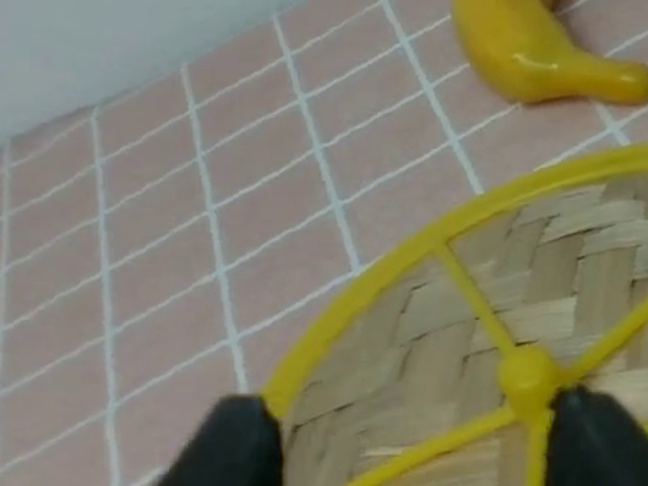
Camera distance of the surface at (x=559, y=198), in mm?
Approx. 368 mm.
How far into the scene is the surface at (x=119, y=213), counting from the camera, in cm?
Approx. 49.3 cm.
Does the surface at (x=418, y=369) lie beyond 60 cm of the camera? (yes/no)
No.
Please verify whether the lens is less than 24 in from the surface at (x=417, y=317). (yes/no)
Yes.
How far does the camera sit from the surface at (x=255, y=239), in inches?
Approx. 17.3 in.
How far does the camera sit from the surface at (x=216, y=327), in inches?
Approx. 16.5 in.
